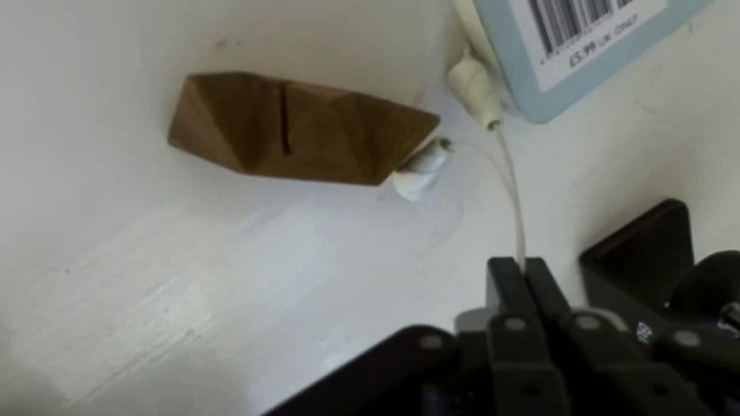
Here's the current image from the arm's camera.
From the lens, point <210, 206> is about 6 inches away.
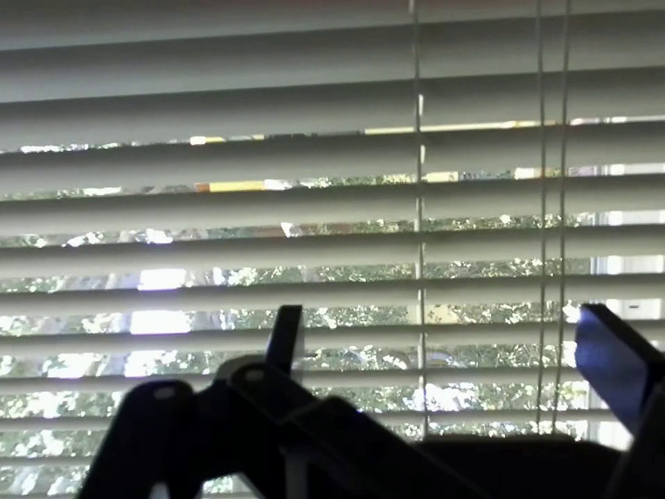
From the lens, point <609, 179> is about 8 inches away.
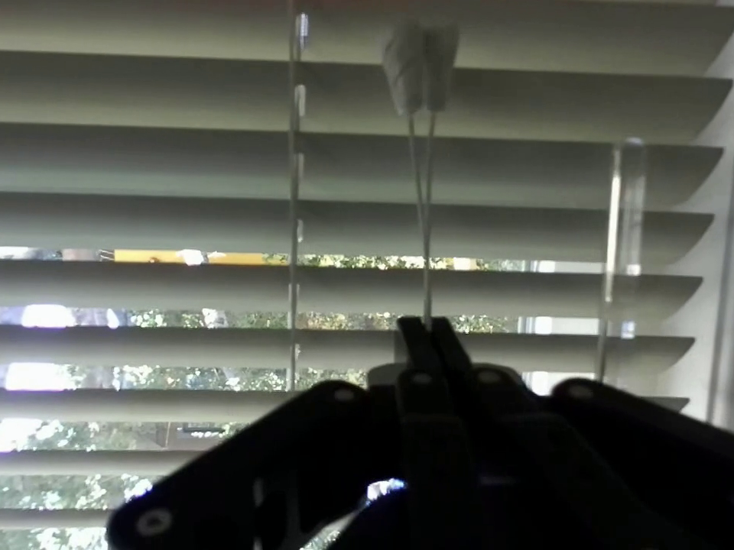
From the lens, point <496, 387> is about 5 inches away.
